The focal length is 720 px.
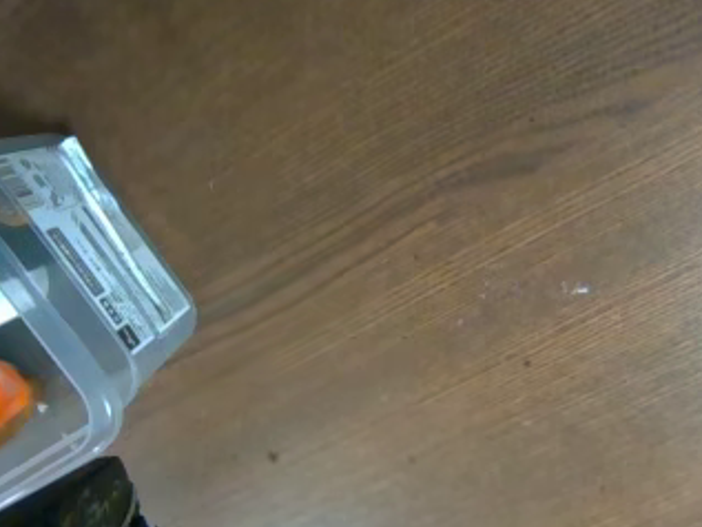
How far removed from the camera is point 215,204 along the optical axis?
348 mm

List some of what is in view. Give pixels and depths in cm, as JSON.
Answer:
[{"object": "container", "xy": [109, 317], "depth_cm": 29.8}]

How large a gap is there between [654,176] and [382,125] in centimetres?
12.1

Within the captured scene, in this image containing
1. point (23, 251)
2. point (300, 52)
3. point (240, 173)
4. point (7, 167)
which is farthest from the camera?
point (240, 173)

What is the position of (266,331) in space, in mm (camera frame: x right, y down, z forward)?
(-39, 32, 362)

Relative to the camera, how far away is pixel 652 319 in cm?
31.3

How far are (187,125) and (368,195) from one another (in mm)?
88

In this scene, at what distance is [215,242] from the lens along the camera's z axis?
1.162 feet

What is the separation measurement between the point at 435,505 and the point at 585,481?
78mm

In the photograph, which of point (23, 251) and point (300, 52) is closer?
point (23, 251)

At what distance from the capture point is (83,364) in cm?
27.0

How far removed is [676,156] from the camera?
289 mm

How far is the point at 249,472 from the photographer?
390mm

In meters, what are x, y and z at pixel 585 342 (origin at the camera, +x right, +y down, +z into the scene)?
(0.110, 0.037, 0.324)

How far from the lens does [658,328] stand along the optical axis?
0.313 m

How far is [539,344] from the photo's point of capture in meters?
0.330

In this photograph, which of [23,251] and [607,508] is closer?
[23,251]

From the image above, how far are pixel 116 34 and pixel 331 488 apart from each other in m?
0.240
